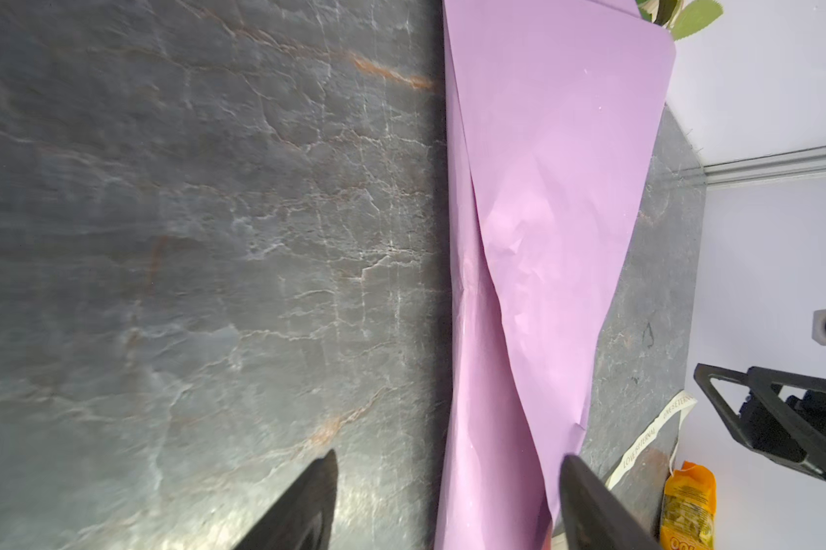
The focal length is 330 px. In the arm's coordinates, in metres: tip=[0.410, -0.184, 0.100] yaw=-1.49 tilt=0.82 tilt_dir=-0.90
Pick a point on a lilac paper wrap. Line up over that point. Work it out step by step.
Lilac paper wrap: at (556, 68)
Spot straight below the gripper: (317, 399)
Gap right in the picture ≈ 0.113 m
Gap up in the picture ≈ 0.161 m
Picture right, in the arm's axes = (cos(yaw), sin(yaw)) = (cos(-1.49), sin(-1.49)) = (0.081, -0.997)
Picture up, in the arm's axes = (-sin(yaw), cos(yaw)) = (0.997, 0.081)
Move = gap right · picture right + gap up · picture up = 0.113 · (0.081, -0.997) + 0.161 · (0.997, 0.081) = (0.170, -0.100) m
Goal = tip + move = (0.410, -0.184) + (0.170, -0.100) = (0.580, -0.284) m
Distance to move = √(0.170² + (-0.100)²) = 0.197 m
Lined up before moving (within 0.02 m)? 0.197 ≥ 0.02, so no
